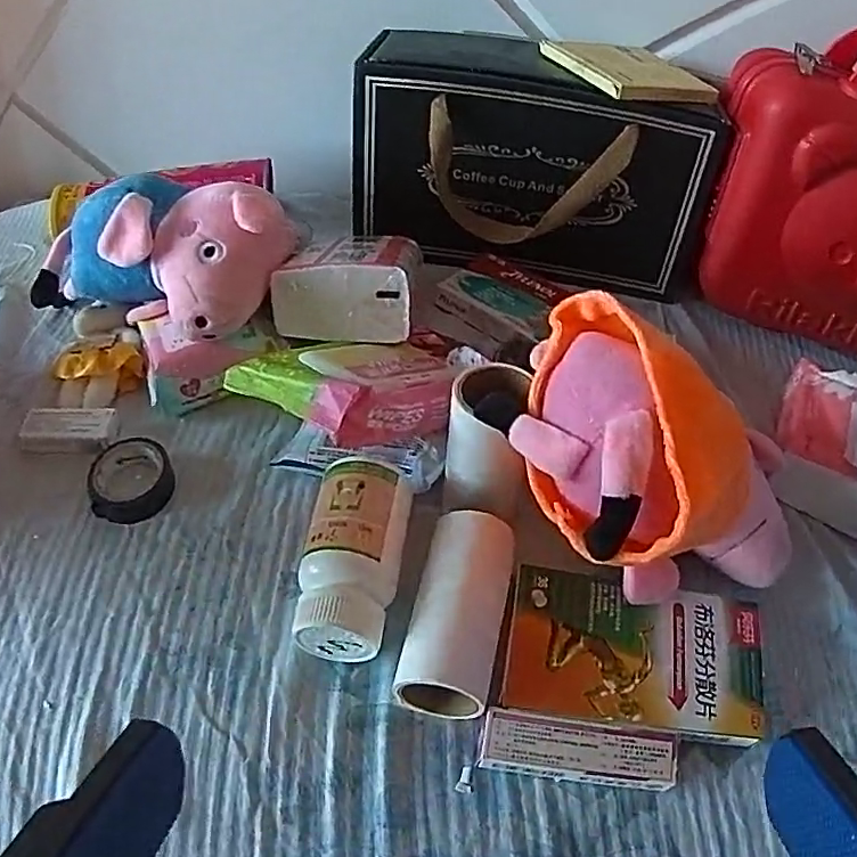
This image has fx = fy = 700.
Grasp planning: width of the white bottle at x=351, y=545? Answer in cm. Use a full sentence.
The estimated width of the white bottle at x=351, y=545 is 4.8cm.
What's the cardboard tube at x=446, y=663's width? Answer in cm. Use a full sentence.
The estimated width of the cardboard tube at x=446, y=663 is 4.5cm.
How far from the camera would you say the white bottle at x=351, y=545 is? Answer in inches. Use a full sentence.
From where the picture was taken, the white bottle at x=351, y=545 is about 13.6in away.
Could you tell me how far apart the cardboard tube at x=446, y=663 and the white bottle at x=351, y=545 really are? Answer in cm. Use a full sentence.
The real-world distance between the cardboard tube at x=446, y=663 and the white bottle at x=351, y=545 is approximately 7.6cm.
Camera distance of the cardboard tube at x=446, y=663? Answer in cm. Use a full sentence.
The estimated depth of the cardboard tube at x=446, y=663 from the camera is 32.2cm.
